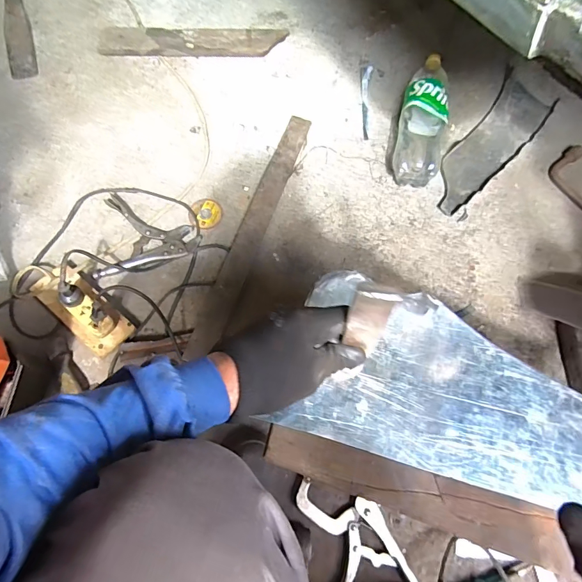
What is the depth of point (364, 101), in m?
0.895
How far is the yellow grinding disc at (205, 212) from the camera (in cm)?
81.1
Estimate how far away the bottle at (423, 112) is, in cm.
84.7
